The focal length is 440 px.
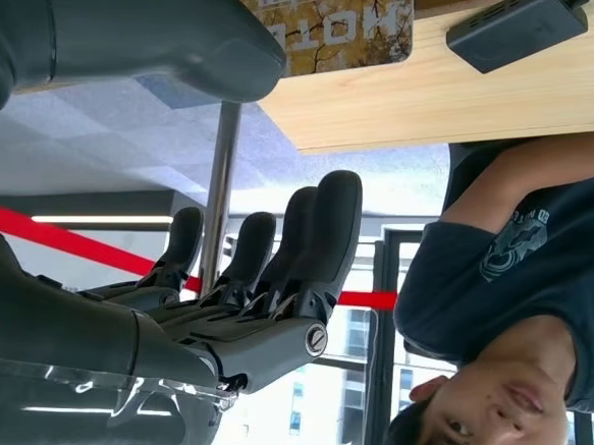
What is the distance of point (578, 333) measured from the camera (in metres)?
0.46

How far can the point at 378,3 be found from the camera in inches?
3.84

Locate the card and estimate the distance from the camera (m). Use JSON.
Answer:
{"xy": [324, 12], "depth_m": 0.101}

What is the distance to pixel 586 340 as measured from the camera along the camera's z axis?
0.46 metres

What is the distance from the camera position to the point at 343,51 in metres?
0.10

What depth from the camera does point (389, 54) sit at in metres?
0.10

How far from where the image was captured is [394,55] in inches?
3.77

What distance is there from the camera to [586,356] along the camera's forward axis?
0.46 m

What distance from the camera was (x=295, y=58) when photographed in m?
0.10

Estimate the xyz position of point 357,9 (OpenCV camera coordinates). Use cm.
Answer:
(1.3, -4.7, 9.9)

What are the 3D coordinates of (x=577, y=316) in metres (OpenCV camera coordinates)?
(0.278, 0.094, 0.463)
